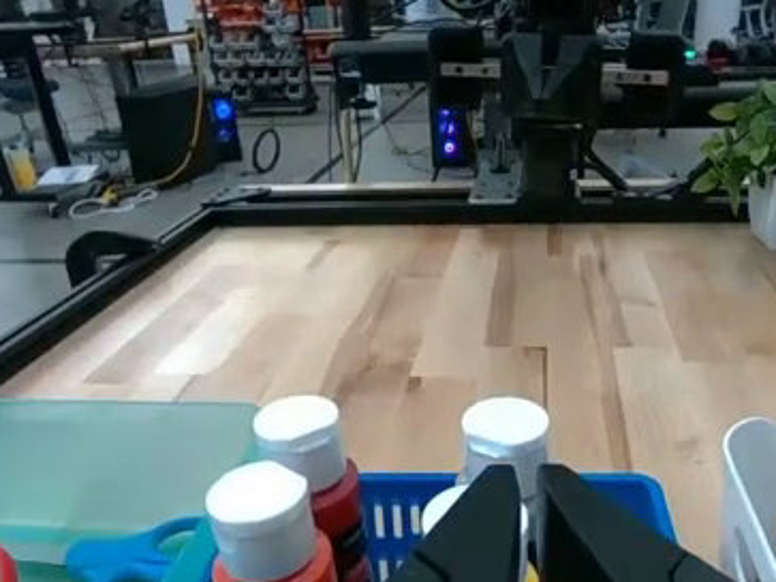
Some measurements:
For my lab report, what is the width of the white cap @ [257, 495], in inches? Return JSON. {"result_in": 0.9}
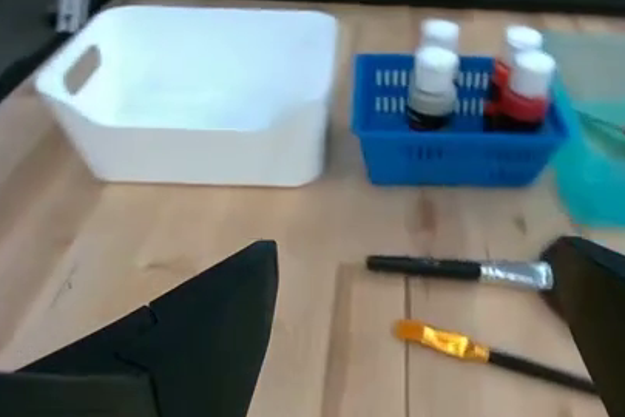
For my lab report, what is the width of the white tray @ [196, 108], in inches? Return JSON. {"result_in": 7.5}
